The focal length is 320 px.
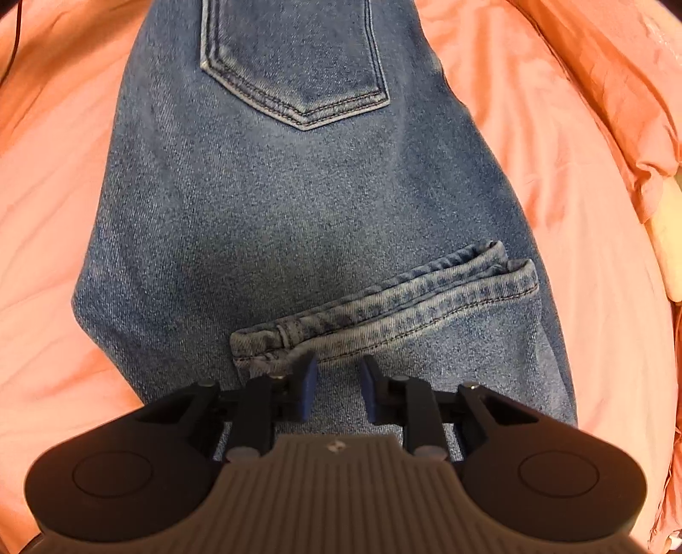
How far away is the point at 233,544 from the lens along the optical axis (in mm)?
33

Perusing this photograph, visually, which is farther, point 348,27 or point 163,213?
point 348,27

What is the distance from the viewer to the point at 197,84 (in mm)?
130

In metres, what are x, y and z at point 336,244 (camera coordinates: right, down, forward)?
(-0.003, -0.021, 0.142)

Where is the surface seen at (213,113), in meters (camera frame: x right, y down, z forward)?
(-0.065, -0.089, 0.132)

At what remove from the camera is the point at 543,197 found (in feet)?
0.741

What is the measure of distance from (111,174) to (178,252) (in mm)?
59

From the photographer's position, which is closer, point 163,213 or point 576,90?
point 163,213

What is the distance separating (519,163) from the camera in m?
0.227

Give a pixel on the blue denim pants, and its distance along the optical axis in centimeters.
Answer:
[299, 222], 13.9 centimeters

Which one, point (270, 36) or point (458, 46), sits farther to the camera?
point (458, 46)

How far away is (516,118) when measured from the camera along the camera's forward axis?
24.6 cm

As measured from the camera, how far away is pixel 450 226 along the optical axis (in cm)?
15.8

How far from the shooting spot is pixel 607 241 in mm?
248

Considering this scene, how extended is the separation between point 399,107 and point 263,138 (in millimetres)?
81

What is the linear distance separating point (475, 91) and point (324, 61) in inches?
6.73

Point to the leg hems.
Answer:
(384,311)

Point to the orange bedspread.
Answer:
(47,205)

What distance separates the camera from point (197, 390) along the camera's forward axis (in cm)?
8.2

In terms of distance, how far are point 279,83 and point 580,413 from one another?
1.035 ft
